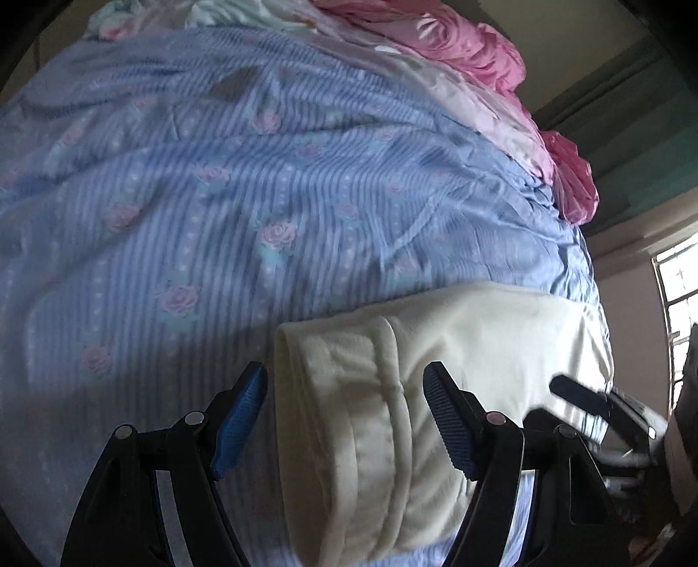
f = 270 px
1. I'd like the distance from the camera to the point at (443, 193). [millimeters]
Roughly 268mm.
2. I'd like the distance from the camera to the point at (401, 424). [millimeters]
Roughly 118mm.
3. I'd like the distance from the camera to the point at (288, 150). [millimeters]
Roughly 164mm.
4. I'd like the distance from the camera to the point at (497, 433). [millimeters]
Roughly 64mm.
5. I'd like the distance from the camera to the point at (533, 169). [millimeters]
Roughly 451mm.
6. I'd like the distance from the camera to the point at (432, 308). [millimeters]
Roughly 152mm.
